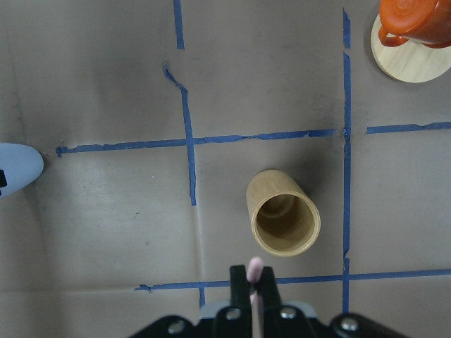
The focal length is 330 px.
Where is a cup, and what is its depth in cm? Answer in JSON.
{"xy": [284, 216], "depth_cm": 50.1}
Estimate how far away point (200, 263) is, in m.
0.535
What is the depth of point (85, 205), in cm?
52.0
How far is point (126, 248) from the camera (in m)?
0.533
